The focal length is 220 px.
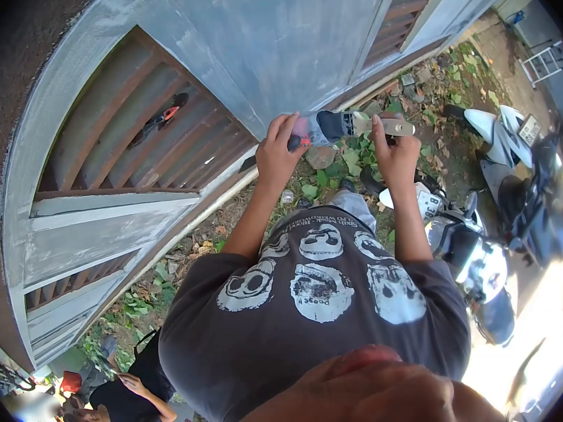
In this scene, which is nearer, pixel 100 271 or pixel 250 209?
pixel 250 209

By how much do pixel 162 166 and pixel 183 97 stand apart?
223 mm

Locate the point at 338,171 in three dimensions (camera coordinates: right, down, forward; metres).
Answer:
(0.397, -0.272, 1.456)

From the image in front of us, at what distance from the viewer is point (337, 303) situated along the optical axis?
240mm

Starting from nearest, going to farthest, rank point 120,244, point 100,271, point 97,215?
point 97,215 < point 120,244 < point 100,271

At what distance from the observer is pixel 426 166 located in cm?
141.2

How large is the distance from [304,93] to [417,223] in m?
0.571

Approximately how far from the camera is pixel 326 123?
1.395 feet

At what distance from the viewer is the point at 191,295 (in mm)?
285

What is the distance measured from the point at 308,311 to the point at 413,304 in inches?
5.42

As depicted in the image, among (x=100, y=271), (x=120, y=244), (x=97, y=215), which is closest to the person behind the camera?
(x=97, y=215)

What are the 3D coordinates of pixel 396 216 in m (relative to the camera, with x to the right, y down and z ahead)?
(0.209, 0.011, 0.352)

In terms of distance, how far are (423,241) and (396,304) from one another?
20.4cm

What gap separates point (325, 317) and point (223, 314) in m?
0.119

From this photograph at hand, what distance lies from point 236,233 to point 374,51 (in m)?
0.974

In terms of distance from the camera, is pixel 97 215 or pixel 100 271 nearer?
pixel 97 215

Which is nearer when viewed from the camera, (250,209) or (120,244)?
(250,209)

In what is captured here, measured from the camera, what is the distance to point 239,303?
0.242m

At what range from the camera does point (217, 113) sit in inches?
20.25

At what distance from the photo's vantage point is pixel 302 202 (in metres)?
1.529

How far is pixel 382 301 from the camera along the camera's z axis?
23.0 cm

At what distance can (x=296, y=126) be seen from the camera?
405 mm

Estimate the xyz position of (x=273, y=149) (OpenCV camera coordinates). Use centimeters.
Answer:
(-1.5, -11.8, 40.2)
